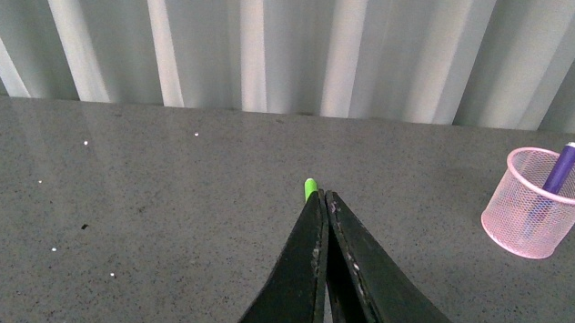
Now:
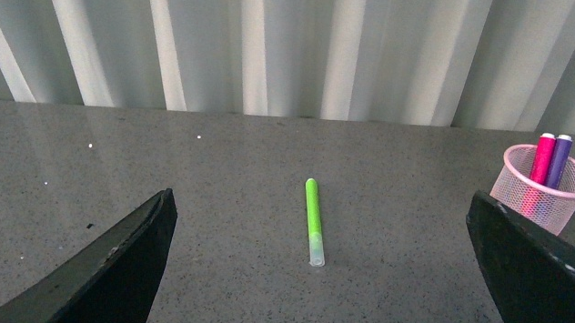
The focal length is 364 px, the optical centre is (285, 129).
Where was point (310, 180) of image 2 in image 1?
[309, 180]
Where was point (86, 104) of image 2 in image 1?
[82, 99]
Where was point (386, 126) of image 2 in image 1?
[386, 125]
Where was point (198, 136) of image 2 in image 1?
[196, 134]
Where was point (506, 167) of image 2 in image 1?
[509, 171]
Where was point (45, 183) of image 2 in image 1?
[40, 181]
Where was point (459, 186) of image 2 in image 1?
[460, 188]
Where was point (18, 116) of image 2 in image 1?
[12, 111]
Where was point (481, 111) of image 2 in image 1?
[483, 110]
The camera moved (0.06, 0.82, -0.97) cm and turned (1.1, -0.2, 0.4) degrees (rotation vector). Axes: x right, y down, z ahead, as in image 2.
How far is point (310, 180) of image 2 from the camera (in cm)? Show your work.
Same point in image 1: (309, 180)
Lens distortion: small
With the camera's turn undone = (309, 180) rotated by (-1.1, 0.2, -0.4) degrees = (311, 187)
Shift in y = 187 − 180 = 7 px, too small to triangulate
Depth ≈ 50.6 cm
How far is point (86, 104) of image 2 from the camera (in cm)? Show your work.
Same point in image 1: (82, 99)
Lens distortion: small
With the camera's turn undone = (82, 99) rotated by (-1.1, 0.2, -0.4) degrees = (84, 107)
Shift in y = 107 − 104 = 3 px, too small to triangulate
Depth ≈ 68.6 cm
